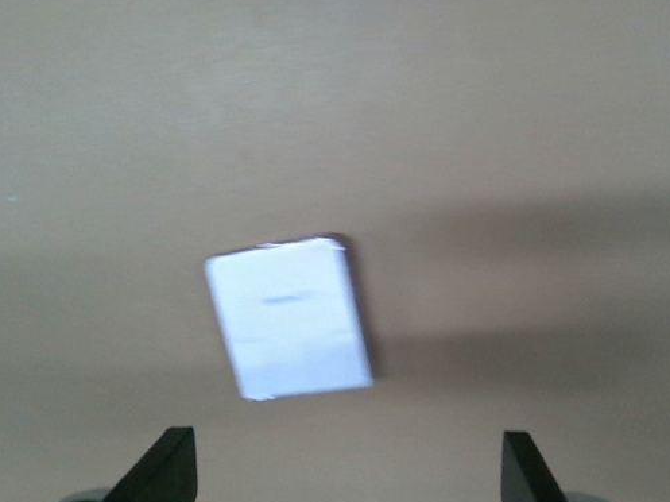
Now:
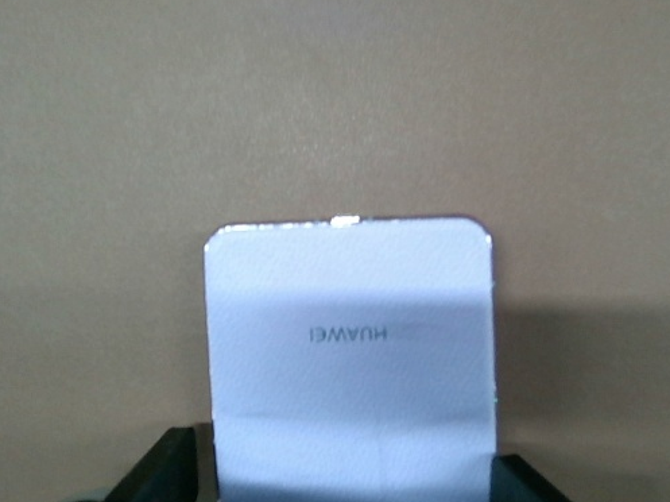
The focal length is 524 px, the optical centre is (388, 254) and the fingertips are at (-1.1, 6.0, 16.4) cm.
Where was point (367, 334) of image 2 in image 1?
[289, 299]
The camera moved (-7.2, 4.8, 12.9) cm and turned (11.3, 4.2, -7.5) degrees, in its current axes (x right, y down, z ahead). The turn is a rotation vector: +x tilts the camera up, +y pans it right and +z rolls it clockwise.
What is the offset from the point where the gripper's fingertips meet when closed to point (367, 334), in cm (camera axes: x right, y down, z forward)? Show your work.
Same point in image 1: (289, 299)
Lens distortion: small
With the camera's turn undone = (289, 299) rotated by (-11.3, -4.2, 7.5) degrees = (232, 391)
Disparity in x = 232 - 367 = -135 px
Pixels from centre = 232 - 388 = -156 px
Depth = (focal length * move right - pixels from centre * move ahead) / disparity = (524 * (-7.2) - (-156) * 12.9) / (-135) = (-3772.8 - (-2012.4)) / (-135) = -1760.4 / (-135) = 13.0 cm
Right of the camera = (x - centre x) * depth / focal length = (367 - 388) * 13.0 / 524 = -0.5 cm
Down from the camera = (y - centre y) * depth / focal length = (334 - 254) * 13.0 / 524 = 2.0 cm
From the fingertips = (right, down, depth) - fingertips = (-0.5, 2.0, 13.0) - (-1.1, 6.0, 16.4) = (0.6, -4.0, -3.4) cm
Between the fingers? no
